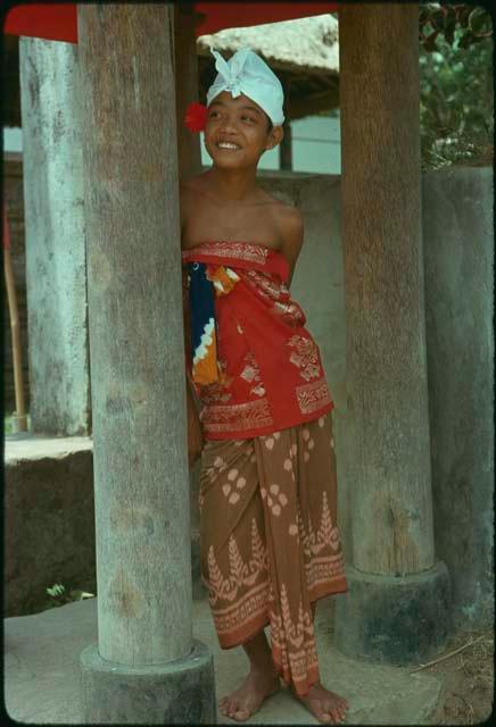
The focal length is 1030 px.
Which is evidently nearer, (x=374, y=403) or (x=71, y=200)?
(x=374, y=403)

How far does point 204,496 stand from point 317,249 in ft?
5.15

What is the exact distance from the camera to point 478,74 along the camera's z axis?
36.3ft

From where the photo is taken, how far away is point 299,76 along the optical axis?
28.8 feet

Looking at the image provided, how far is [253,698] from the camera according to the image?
325 centimetres

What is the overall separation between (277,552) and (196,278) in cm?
88

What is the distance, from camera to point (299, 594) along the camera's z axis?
3.18 metres

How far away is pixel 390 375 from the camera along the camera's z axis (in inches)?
149

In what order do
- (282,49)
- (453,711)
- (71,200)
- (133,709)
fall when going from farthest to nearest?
(282,49) → (71,200) → (453,711) → (133,709)

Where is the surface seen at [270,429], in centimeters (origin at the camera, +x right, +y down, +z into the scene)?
(7, 20, 317)

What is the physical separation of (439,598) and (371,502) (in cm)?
44

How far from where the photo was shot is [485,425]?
157 inches

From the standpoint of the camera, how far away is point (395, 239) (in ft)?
12.4

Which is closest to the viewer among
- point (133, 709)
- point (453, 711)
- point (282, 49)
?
point (133, 709)

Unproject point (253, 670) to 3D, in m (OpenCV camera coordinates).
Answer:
(0.02, 0.99, 3.33)

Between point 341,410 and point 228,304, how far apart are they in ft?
4.41

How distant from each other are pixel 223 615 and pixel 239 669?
0.58m

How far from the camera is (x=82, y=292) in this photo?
5.24 m

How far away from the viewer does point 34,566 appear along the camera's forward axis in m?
4.96

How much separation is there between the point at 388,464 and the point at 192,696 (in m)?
1.25

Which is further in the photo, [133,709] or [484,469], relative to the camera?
[484,469]

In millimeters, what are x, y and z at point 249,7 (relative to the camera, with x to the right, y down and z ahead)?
(7, -1478, 4270)

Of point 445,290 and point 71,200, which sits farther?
point 71,200
